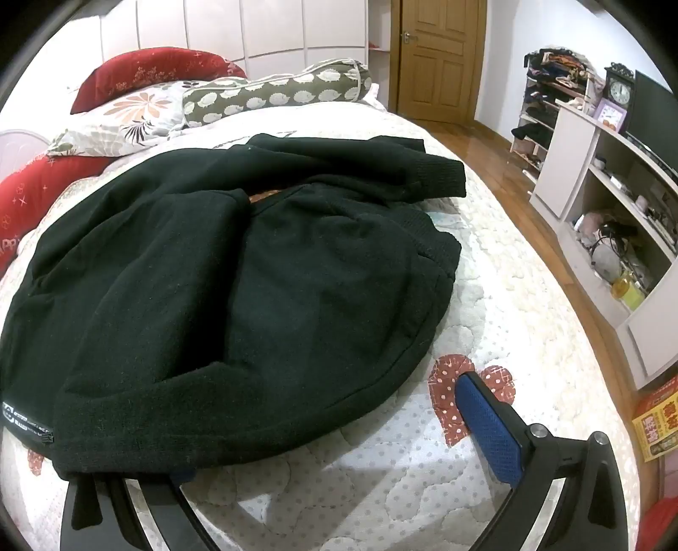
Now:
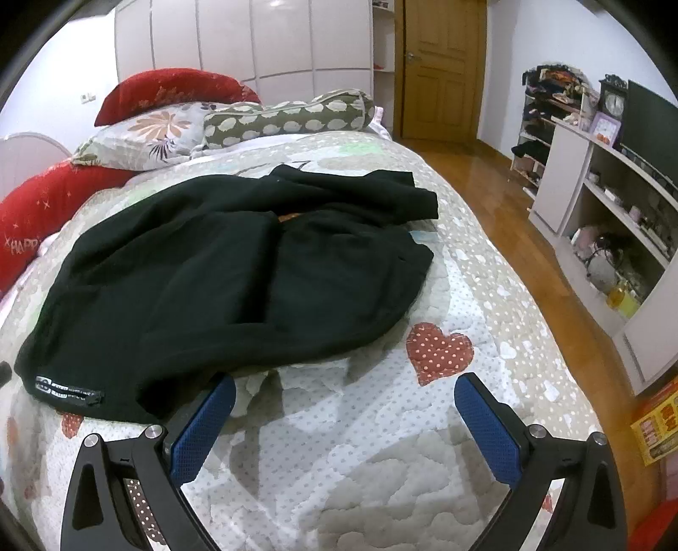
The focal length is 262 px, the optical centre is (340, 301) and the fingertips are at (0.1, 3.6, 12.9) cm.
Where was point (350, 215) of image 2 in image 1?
[344, 190]
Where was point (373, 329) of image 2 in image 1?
[385, 378]
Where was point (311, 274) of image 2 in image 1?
[288, 277]
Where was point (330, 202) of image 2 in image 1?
[318, 174]
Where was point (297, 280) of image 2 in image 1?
[269, 287]
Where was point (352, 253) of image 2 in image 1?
[348, 244]
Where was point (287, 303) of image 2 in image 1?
[254, 326]
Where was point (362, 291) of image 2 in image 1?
[366, 306]
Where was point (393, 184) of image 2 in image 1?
[402, 149]
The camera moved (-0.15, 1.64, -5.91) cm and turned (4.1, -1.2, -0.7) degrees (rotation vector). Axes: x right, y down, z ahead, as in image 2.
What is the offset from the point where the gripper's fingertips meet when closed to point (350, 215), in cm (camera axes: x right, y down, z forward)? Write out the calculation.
In image 1: (344, 190)
Lens distortion: small
Corrected for the turn = (344, 190) rotated by (-4.1, 1.2, 0.7) degrees = (351, 212)
Shift in y = 212 - 215 = -3 px, too small to triangulate
Depth by eye ≈ 21.9 cm
Right of the camera ≈ 0.8 cm
Down from the camera ≈ -7.5 cm
From the fingertips = (right, down, depth) - fingertips = (0.8, -7.5, 21.9) - (0.1, 3.6, 12.9) = (0.7, -11.1, 9.0) cm
Between the fingers? no
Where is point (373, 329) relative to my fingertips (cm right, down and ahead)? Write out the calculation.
In image 1: (385, 378)
Lens distortion: small
Corrected for the turn = (385, 378) rotated by (-4.1, 1.2, 0.7) degrees = (391, 400)
Shift in y = 400 - 329 = 71 px
Pixels from centre = 400 - 301 = 99 px
Depth = (focal length · move down - pixels from centre · move ahead) / shift = (262 · 1.64 - 99 · (-5.91)) / 71 = (429.68 - (-585.09)) / 71 = 1014.77 / 71 = 14.3 cm
Right of the camera = (x - centre x) · depth / focal length = (373 - 340) · 14.3 / 262 = 1.8 cm
Down from the camera = (y - centre y) · depth / focal length = (329 - 301) · 14.3 / 262 = 1.5 cm
From the fingertips = (right, down, depth) - fingertips = (1.8, 1.5, 14.3) - (0.1, 3.6, 12.9) = (1.7, -2.1, 1.4) cm
Between the fingers? no
